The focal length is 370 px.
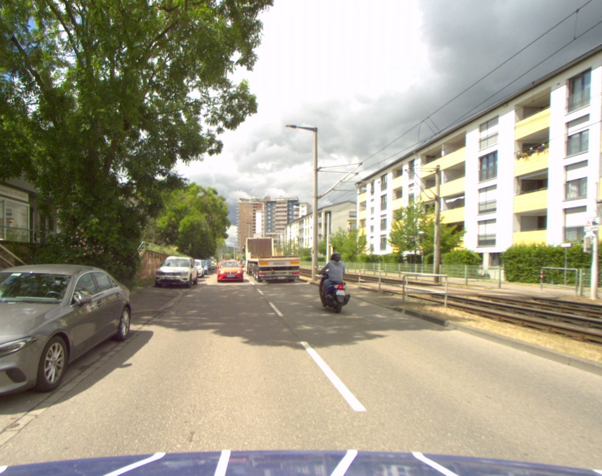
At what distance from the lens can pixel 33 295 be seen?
5.28 meters

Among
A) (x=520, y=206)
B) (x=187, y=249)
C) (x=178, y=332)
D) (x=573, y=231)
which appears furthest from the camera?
(x=187, y=249)

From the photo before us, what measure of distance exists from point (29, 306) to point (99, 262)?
242 inches

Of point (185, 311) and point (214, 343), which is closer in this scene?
point (214, 343)

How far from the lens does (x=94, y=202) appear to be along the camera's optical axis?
10.9 meters

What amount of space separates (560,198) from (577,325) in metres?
20.6

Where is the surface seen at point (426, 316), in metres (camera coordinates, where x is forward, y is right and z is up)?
(9.92, 2.93, -1.97)

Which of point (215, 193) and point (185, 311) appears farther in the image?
point (215, 193)

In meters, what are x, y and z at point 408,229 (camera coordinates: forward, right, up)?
(47.98, 11.94, 0.80)

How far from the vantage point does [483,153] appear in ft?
117

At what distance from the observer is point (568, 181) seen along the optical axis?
28.0 m

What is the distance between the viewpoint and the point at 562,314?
41.7 feet

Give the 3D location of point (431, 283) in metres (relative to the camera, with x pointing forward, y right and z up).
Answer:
(23.25, 7.06, -2.71)

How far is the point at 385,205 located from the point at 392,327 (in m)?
47.4

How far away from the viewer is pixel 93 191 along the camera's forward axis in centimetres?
1107

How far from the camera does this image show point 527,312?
39.6 ft

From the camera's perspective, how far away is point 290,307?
11.7 metres

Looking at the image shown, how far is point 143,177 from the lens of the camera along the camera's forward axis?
1231 cm

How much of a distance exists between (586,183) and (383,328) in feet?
79.2

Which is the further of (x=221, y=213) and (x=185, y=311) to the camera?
(x=221, y=213)

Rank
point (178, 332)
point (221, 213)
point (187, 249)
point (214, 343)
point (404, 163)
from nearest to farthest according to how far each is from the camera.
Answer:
1. point (214, 343)
2. point (178, 332)
3. point (221, 213)
4. point (187, 249)
5. point (404, 163)

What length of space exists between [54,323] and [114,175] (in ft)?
33.3

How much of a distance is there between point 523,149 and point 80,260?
32179 mm
